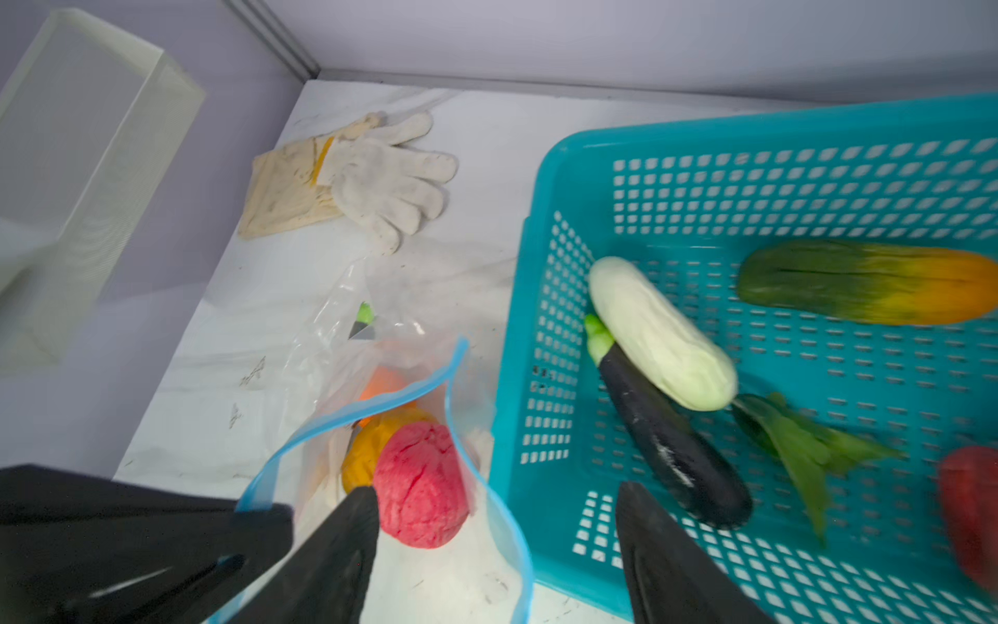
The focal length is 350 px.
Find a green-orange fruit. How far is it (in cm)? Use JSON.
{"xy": [869, 281], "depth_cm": 21.7}
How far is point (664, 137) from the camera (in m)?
0.226
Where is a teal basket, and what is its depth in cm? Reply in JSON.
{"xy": [551, 302], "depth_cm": 25.3}
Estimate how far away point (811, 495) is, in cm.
21.4
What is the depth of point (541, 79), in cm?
42.4
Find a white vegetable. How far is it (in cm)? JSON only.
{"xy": [661, 332], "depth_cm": 24.4}
